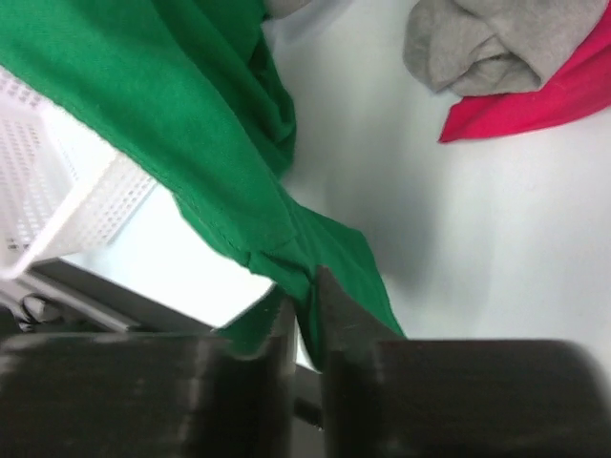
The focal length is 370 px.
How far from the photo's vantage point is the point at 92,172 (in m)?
0.33

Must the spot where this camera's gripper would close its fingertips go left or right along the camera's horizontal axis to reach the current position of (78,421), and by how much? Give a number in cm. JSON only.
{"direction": "left", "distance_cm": 1.8}

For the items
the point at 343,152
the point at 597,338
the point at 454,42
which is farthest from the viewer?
the point at 343,152

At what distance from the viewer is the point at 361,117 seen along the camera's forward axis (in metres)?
0.33

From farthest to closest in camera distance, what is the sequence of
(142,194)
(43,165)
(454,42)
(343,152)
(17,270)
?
(43,165) → (142,194) → (17,270) → (343,152) → (454,42)

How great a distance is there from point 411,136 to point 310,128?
9.8 centimetres

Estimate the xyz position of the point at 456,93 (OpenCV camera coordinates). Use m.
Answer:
(0.117, -0.109, 0.295)

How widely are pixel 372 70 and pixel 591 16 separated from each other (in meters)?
0.16

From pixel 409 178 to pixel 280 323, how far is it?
24.2cm

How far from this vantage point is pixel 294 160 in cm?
35.9

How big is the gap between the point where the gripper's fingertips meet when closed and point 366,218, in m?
0.18

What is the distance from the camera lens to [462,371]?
33mm

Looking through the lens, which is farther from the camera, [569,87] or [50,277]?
[50,277]

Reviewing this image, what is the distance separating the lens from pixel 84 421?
3.0 centimetres

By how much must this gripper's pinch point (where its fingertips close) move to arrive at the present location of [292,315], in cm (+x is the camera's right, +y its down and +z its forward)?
(-0.4, 0.8, -3.8)

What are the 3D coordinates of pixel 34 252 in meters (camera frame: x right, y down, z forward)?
(-0.264, 0.020, 0.354)

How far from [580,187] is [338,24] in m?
0.26

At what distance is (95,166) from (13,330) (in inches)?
7.14

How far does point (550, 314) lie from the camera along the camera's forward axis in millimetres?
248

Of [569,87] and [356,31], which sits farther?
[356,31]

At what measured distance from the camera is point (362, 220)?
319 millimetres

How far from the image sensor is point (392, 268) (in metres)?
0.30

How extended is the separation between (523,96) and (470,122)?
0.123 feet

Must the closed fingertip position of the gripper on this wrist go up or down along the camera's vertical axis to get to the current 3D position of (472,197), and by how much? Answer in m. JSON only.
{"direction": "up", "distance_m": 0.043}

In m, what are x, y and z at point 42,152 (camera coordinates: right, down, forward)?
(-0.388, -0.115, 0.535)

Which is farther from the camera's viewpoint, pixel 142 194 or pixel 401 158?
pixel 142 194

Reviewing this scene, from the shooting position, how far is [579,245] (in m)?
0.25
